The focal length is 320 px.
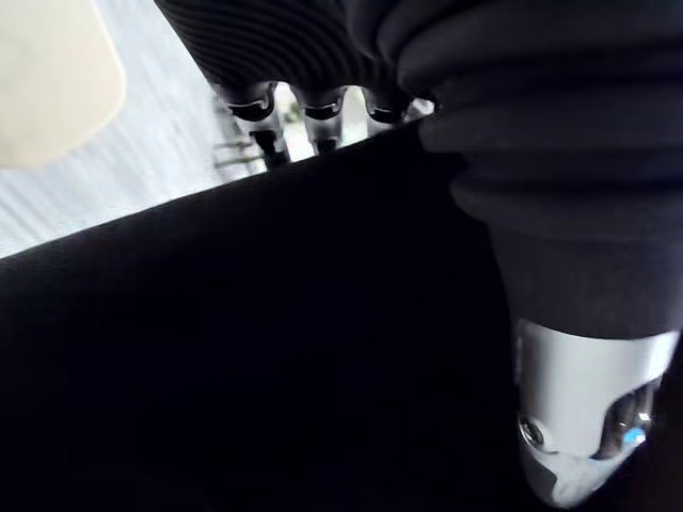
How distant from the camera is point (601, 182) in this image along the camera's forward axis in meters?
0.062

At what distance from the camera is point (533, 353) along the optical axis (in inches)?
3.32

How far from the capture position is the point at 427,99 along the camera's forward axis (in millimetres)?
77

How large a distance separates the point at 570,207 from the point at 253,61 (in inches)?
3.62

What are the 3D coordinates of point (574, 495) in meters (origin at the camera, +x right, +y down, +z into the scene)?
(0.061, 0.063, 0.086)

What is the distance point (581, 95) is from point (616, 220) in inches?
0.97

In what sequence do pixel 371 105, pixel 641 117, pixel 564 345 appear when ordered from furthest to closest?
pixel 371 105 > pixel 564 345 > pixel 641 117

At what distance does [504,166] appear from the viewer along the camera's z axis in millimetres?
71

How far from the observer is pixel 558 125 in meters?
0.059

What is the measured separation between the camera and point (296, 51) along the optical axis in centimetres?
10.3

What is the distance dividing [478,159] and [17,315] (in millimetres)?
161

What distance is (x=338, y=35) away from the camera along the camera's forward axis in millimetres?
100

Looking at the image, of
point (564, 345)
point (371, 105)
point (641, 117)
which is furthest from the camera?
point (371, 105)

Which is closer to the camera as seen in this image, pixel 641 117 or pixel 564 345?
pixel 641 117

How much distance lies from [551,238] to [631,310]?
2.4cm

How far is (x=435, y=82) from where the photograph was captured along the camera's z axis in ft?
0.230

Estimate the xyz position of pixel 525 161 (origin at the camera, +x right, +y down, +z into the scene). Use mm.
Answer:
(37, -21, 67)

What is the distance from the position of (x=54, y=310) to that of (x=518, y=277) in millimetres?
158

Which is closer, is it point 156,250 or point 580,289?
point 580,289

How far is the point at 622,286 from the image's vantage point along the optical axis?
68 mm

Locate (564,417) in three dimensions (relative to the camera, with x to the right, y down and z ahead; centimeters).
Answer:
(5.6, 4.0, 8.3)

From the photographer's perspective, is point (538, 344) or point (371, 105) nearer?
point (538, 344)

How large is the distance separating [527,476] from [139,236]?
0.163 metres
